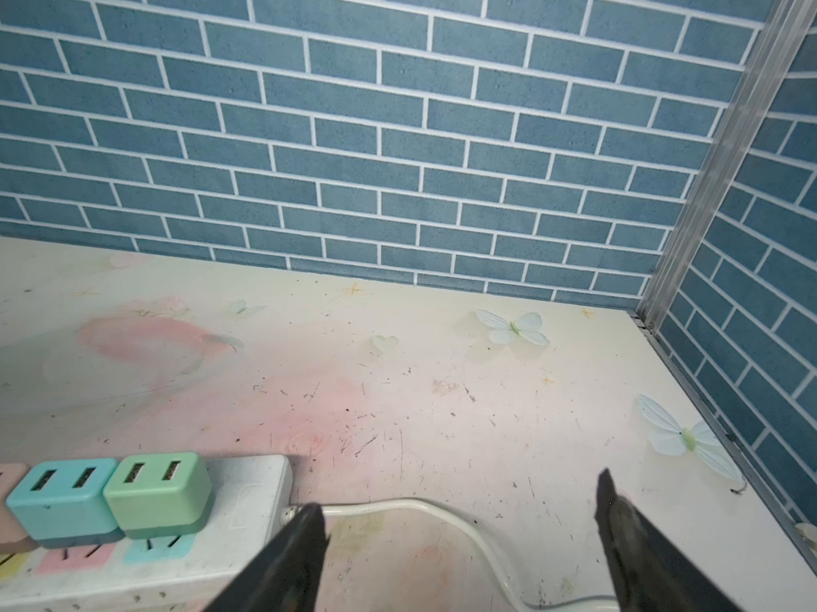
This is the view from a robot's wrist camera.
Should someone who says the mint green plug appears right of the gripper in the wrist camera view be corrected?
Answer:
Yes
If a rail moved the gripper sideways until it reached the white power strip, would it carry the gripper right or left in the camera image?
Answer:
Left
